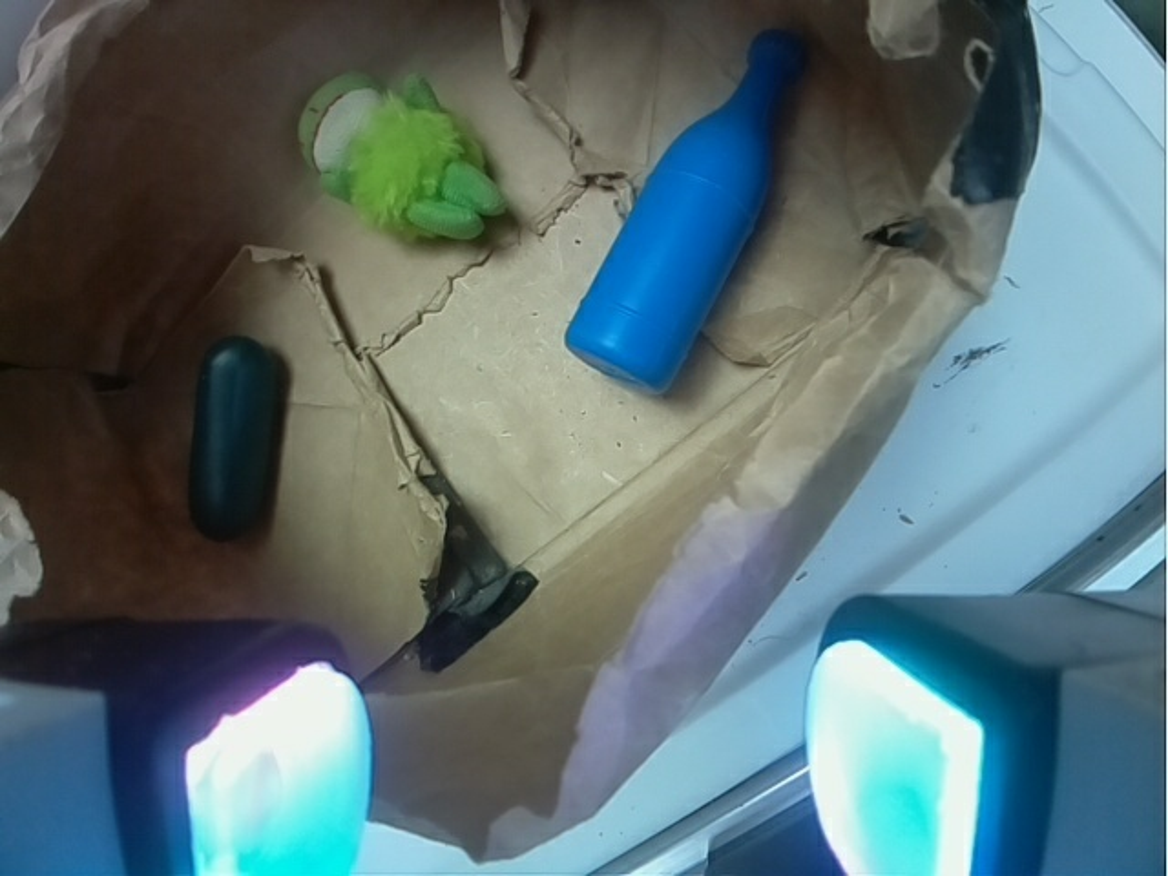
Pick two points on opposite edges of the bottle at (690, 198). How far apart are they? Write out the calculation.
Real size ~ 3.2 cm
Edges: (648, 176), (753, 232)
Size in the image = sqrt((753 - 648)**2 + (232 - 176)**2) = 119 px
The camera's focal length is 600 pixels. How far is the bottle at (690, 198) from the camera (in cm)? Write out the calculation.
Depth = focal length * real size / size in the image = 600 * 3.2 / 119 = 16.1 cm
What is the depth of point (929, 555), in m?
0.173
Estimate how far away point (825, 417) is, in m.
0.065
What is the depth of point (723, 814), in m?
0.189
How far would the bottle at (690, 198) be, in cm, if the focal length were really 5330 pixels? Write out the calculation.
Depth = focal length * real size / size in the image = 5330 * 3.2 / 119 = 143.3 cm
